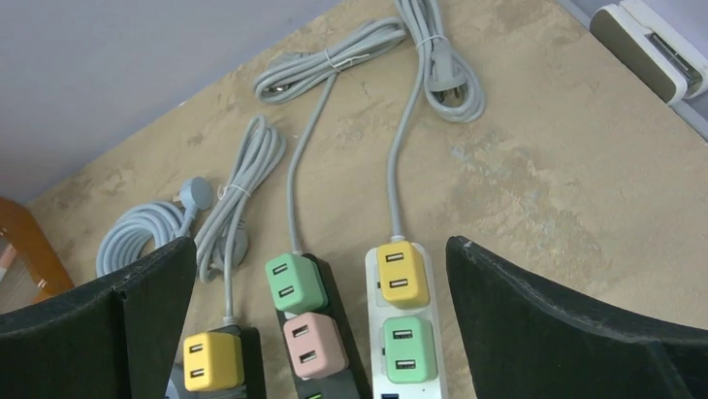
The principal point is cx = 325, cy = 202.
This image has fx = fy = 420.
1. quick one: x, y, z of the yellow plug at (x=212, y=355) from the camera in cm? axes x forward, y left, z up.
(31.6, 8.5, -11.6)
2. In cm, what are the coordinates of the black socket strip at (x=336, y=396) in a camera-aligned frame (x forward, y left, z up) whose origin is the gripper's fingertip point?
(16.3, -1.0, -12.9)
